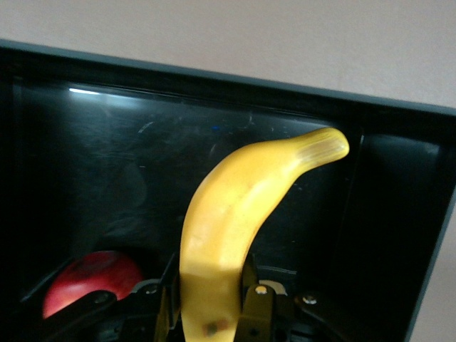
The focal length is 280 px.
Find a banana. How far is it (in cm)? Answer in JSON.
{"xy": [241, 192], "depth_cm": 13.1}
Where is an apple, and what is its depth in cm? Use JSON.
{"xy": [105, 270], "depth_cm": 21.5}
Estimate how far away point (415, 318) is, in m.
0.175
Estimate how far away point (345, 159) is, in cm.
24.5
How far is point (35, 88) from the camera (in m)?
0.228
